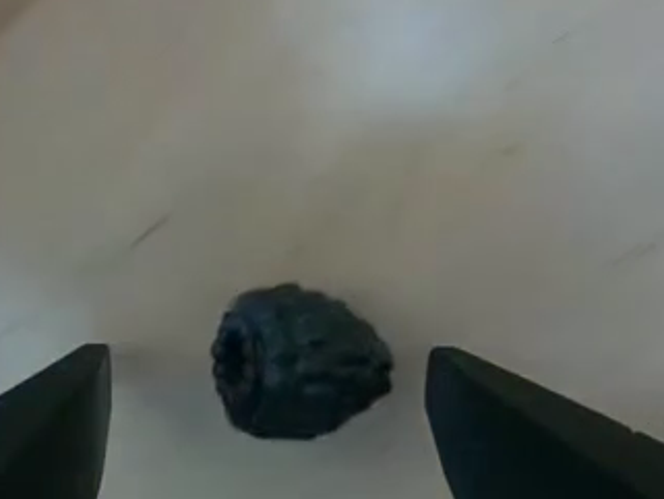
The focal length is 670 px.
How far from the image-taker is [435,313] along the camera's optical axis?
0.124 m

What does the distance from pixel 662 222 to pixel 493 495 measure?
0.205 ft

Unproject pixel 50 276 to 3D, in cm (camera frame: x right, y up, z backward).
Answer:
(-4.8, -0.5, -10.8)

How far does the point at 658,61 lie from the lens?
11.8 cm

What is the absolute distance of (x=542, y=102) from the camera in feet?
0.382

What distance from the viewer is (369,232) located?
4.62 inches

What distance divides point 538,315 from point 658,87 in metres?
0.042

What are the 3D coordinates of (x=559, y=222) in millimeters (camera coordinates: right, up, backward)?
(38, 5, -124)

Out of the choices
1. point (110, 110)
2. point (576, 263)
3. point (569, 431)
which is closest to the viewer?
point (569, 431)

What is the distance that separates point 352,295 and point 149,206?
39 millimetres

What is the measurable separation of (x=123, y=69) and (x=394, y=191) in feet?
0.159

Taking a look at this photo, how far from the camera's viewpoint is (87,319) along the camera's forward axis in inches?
4.41

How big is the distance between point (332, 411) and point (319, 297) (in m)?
0.018

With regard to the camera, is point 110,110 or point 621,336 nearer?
point 110,110

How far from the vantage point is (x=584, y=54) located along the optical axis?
0.116m

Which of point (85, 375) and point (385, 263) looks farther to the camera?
point (385, 263)

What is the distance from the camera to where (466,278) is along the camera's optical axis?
4.86 inches

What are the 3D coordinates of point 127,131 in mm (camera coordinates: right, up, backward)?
(-33, 19, -104)

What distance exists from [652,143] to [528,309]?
3.4 centimetres

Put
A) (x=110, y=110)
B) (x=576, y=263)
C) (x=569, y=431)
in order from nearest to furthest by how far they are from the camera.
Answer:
(x=569, y=431) → (x=110, y=110) → (x=576, y=263)

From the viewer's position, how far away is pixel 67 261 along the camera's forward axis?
0.108 m

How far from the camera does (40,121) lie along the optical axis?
0.100 m

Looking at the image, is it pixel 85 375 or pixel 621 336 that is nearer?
pixel 85 375
